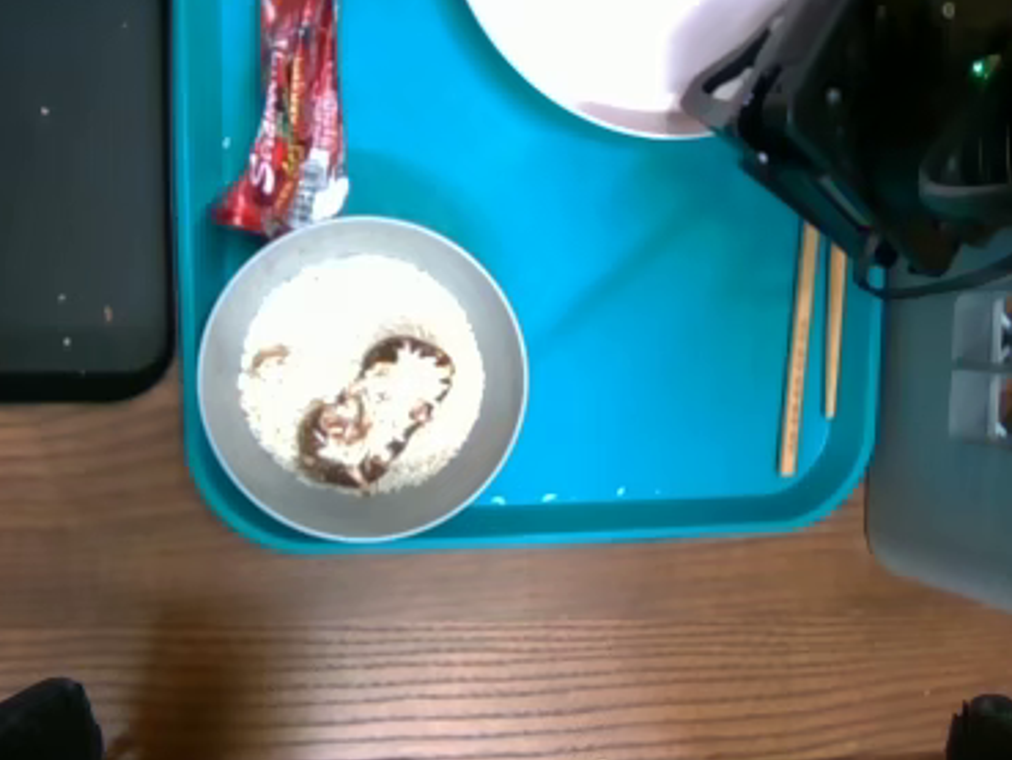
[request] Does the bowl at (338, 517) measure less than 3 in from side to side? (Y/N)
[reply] N.
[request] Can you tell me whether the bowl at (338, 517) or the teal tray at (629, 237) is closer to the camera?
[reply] The bowl.
